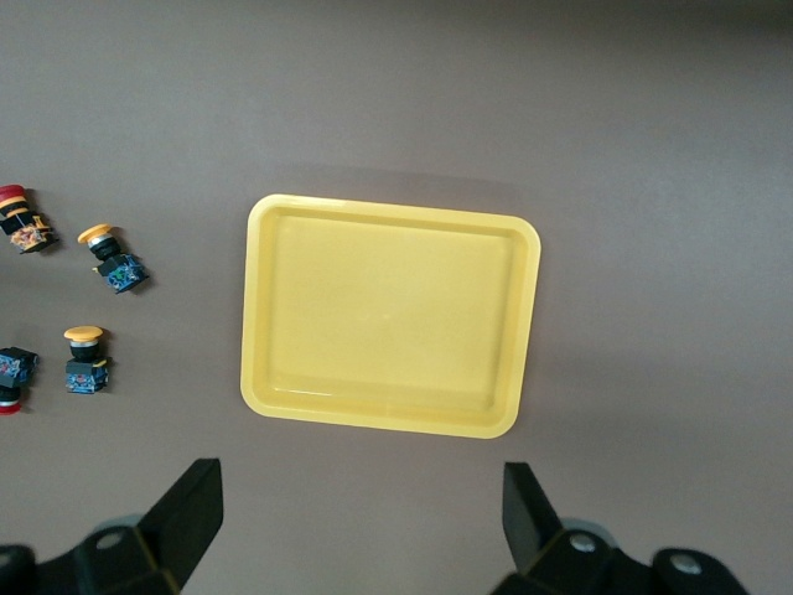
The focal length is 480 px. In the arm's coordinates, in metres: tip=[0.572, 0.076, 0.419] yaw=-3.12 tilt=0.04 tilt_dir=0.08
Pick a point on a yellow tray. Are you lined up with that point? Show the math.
Yellow tray: at (390, 317)
Going straight down, the gripper lands at: (401, 307)
Offset right in the image ≈ -0.013 m
Offset up in the image ≈ -0.013 m
Image right, in the arm's axes = (cos(yaw), sin(yaw)) = (cos(-3.12), sin(-3.12)) = (-1.000, -0.022)
Image up, in the arm's axes = (-sin(yaw), cos(yaw)) = (0.022, -1.000)
Move = offset right * image right + offset up * image up = -0.013 * (-1.000, -0.022) + (-0.013) * (0.022, -1.000) = (0.013, 0.013) m
Goal = tip + move = (0.572, 0.076) + (0.013, 0.013) = (0.585, 0.089) m
Distance to move = sqrt(0.013^2 + 0.013^2) = 0.018 m
Lined up (within 0.02 m)? 0.018 < 0.02, so yes
